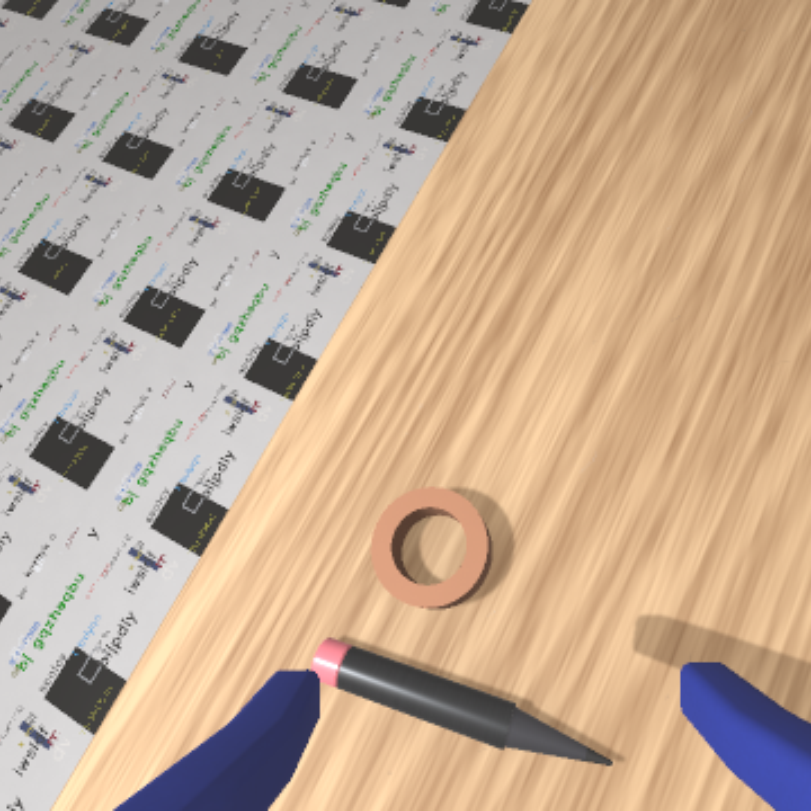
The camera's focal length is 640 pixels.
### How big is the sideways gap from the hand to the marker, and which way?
Just about 1.3 centimetres left.

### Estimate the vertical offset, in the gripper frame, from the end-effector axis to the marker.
A correction of 5.2 centimetres down.

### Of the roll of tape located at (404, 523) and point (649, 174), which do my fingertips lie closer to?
The roll of tape sits closer.

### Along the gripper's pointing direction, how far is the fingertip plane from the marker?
Still 11.8 centimetres.

